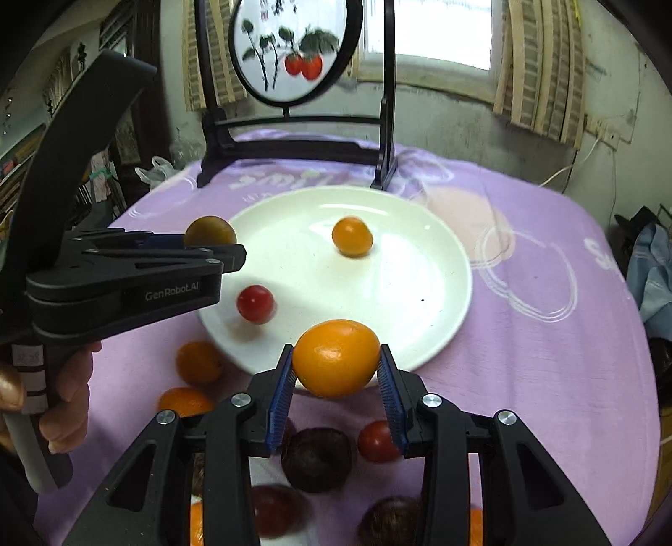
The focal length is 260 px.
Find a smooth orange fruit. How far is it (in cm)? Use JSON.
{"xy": [334, 359], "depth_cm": 9.7}
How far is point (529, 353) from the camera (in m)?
0.18
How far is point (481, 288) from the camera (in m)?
0.23
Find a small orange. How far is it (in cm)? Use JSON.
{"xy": [185, 400], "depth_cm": 13.8}
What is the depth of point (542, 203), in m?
0.33
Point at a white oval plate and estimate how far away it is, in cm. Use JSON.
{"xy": [409, 290], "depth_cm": 23.3}
